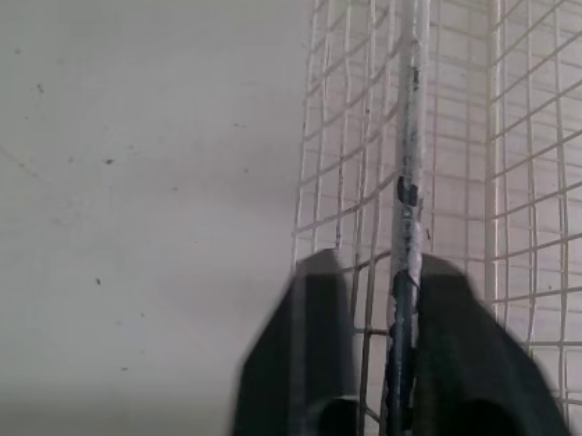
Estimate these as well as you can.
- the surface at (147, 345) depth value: 15 cm
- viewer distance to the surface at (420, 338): 7 cm
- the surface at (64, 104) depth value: 16 cm
